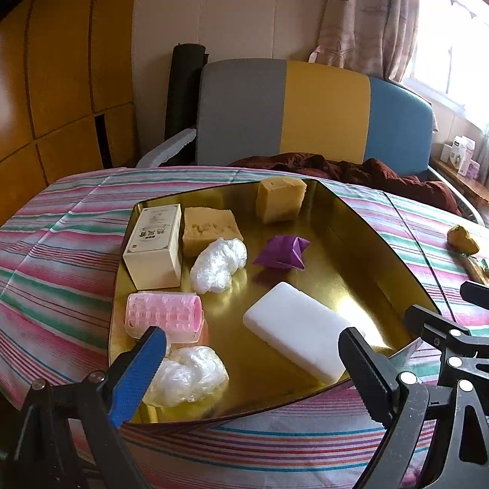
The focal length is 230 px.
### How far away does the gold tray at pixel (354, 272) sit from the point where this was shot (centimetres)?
Approximately 27 cm.

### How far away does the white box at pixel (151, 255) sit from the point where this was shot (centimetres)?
Approximately 21 cm.

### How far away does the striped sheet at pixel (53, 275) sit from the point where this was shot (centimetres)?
Approximately 24 cm.

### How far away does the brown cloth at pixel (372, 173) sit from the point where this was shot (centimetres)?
Approximately 72 cm.

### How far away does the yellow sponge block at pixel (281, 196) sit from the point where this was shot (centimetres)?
Approximately 29 cm.

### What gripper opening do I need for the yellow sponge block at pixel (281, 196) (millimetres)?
Around 64 mm, I'd say.

